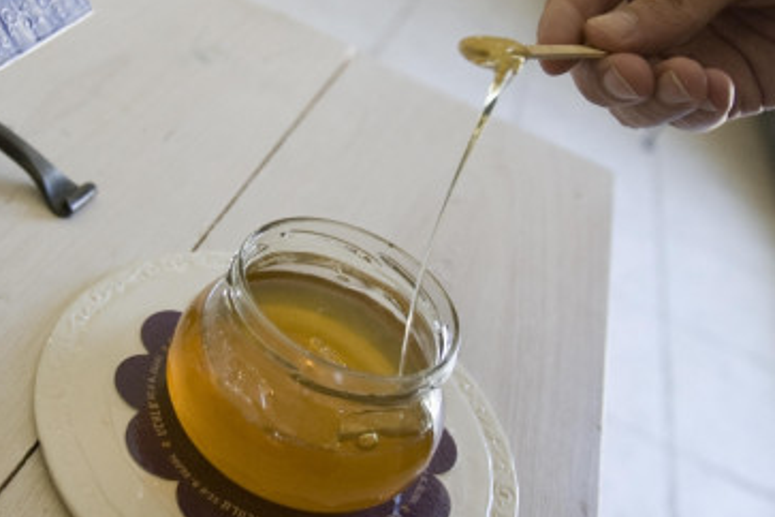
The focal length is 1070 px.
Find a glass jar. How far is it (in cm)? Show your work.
Position in the image: (314, 366)
Endpoints: (304, 509), (325, 221)
Apparent size = √((325 - 304)² + (509 - 221)²) = 289 px
True size ≈ 10.9 cm
Distance from the camera = focal length × true size / apparent size = 1070 × 10.9 / 289 = 40.4 cm
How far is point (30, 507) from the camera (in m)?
0.40
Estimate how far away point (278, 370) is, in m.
0.39
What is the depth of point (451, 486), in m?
0.45
